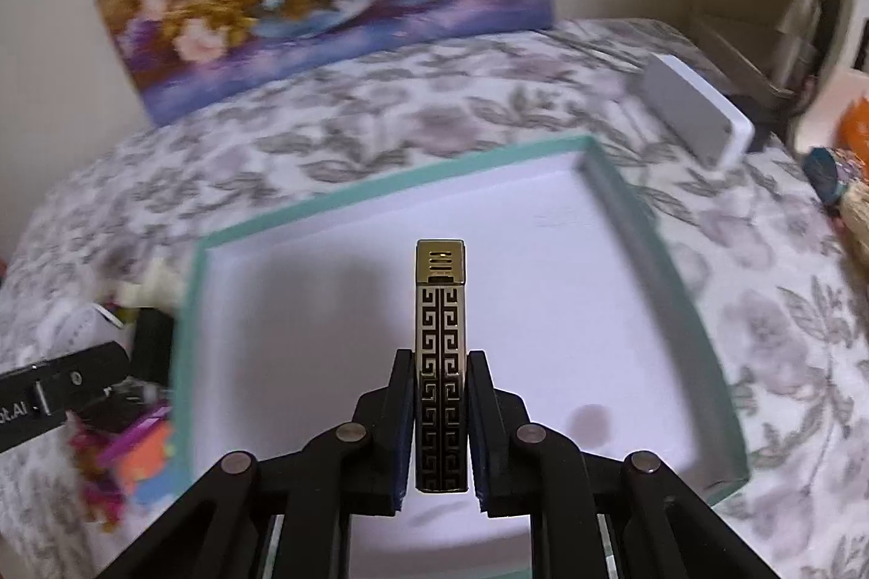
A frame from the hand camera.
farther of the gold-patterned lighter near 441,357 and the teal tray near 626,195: the teal tray
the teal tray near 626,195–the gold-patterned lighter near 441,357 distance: 6.4 inches
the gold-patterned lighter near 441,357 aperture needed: 0.6 inches
